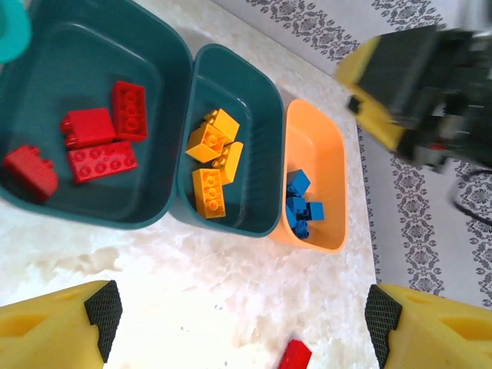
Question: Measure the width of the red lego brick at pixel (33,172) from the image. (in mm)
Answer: 29

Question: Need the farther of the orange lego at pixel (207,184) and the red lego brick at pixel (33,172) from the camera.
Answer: orange lego

